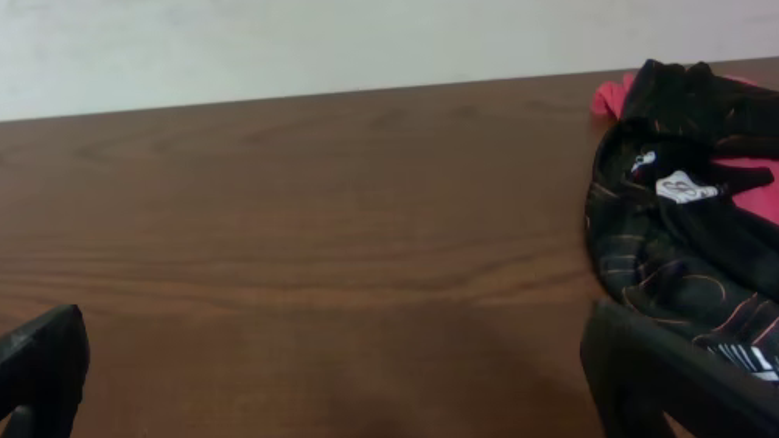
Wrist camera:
<question>Is the black garment at pixel x=702, y=264 leftward or rightward of the gripper?</question>
<answer>right</answer>
<question>The black garment at pixel x=702, y=264: still ahead of the fingertips after they advance 9.2cm in the direction they face? Answer yes or no.</question>
<answer>yes</answer>
